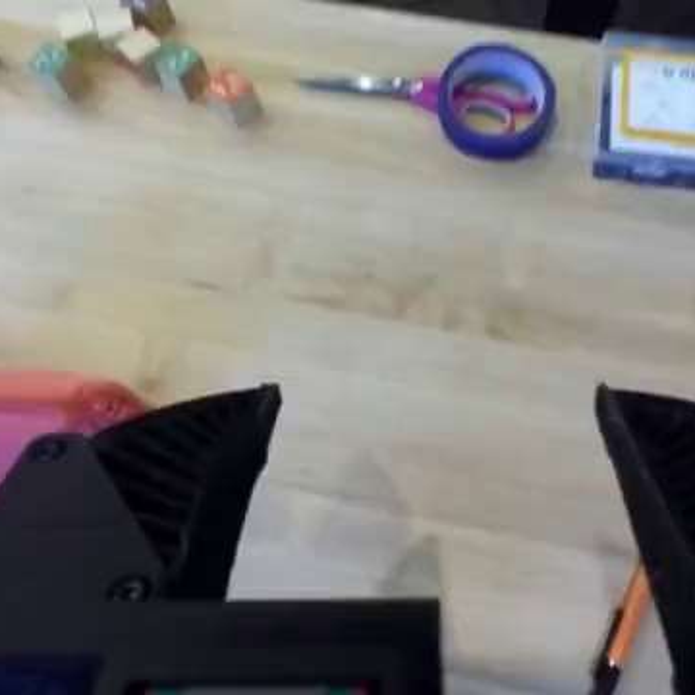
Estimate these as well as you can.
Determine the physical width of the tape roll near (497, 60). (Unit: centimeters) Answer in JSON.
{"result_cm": 9.4}
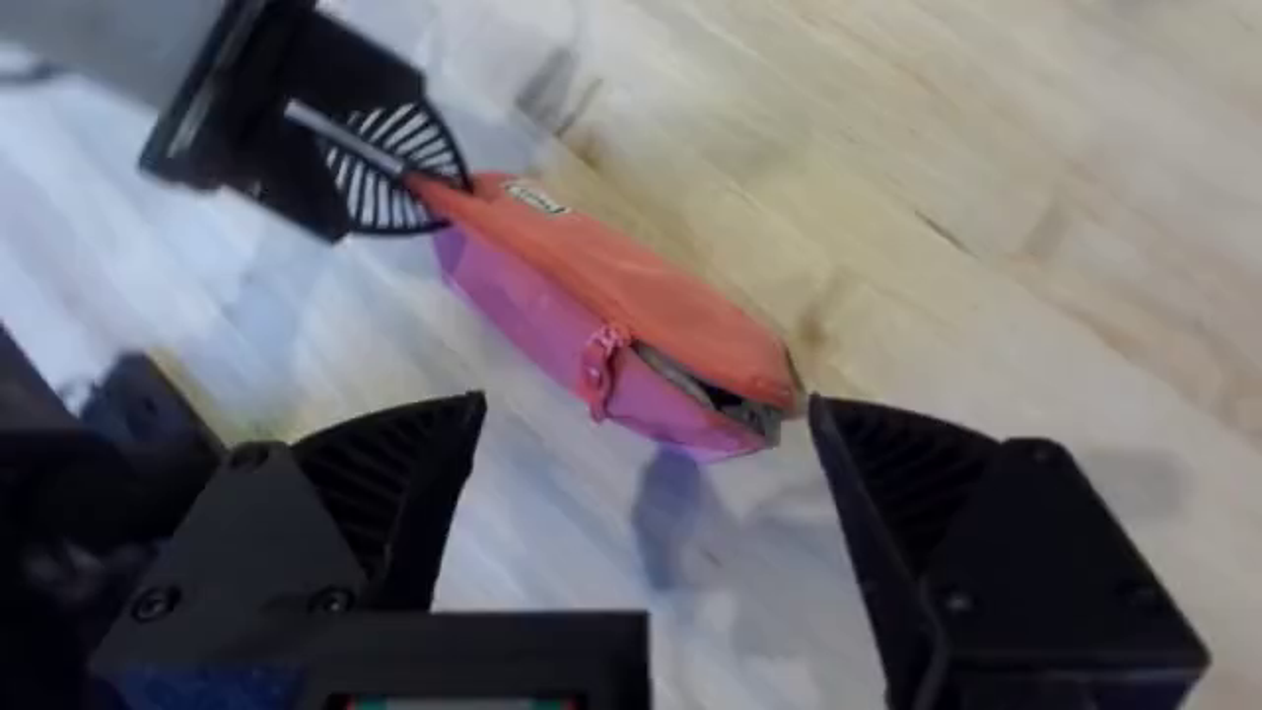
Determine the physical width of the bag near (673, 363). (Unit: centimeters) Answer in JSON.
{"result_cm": 8.1}
